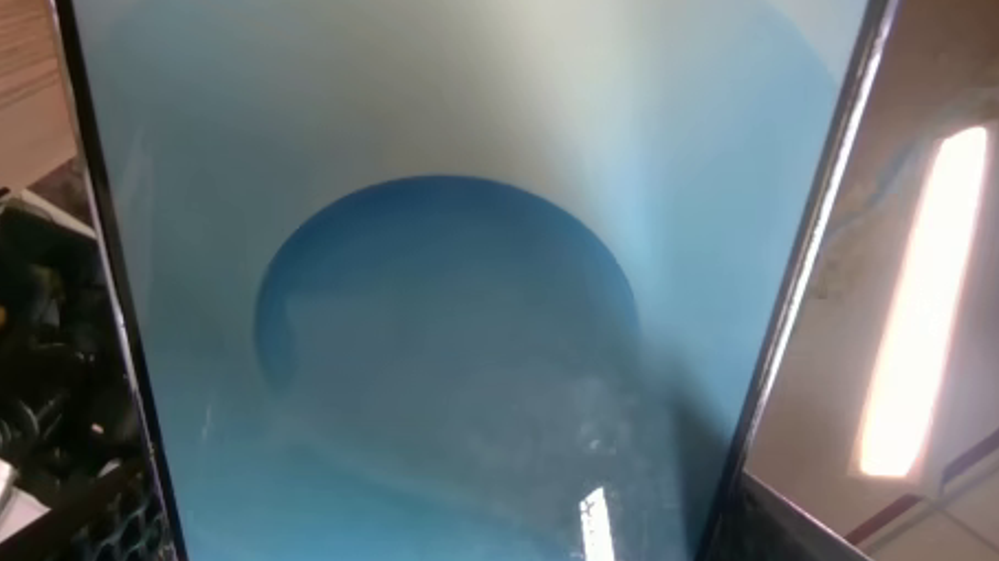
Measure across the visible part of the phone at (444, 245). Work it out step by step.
Actual size ~ 6.9 cm
Endpoints: (104, 245), (813, 245)
Size in pixels = 813 - 104 = 709 px
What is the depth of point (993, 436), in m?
2.456
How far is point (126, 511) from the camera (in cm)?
8.2
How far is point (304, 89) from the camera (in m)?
0.063
